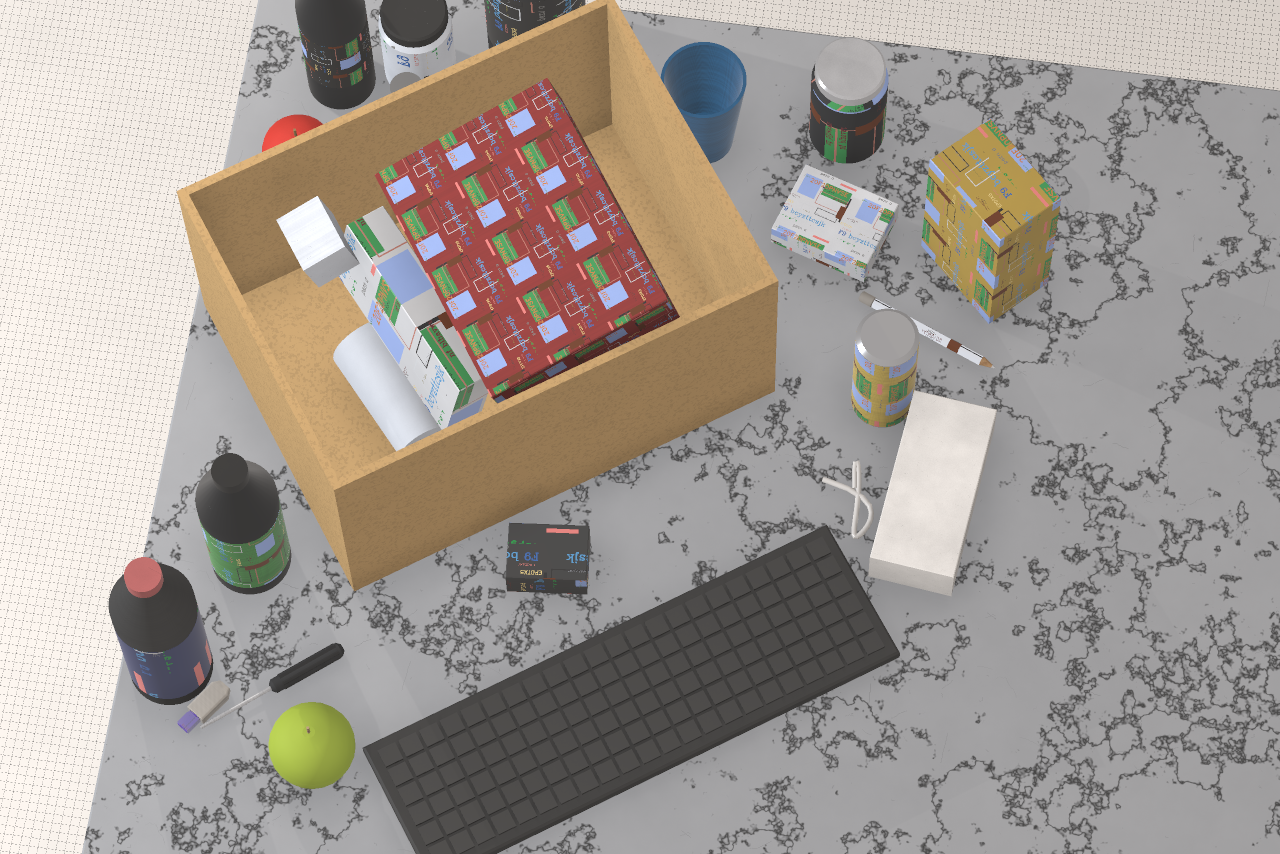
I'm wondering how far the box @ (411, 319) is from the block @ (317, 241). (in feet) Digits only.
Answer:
0.3
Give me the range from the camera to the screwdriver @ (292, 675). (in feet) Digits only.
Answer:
12.1
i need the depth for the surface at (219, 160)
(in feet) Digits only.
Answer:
15.1
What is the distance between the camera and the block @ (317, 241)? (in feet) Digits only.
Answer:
12.0
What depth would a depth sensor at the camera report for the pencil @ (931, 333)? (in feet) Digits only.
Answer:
12.5
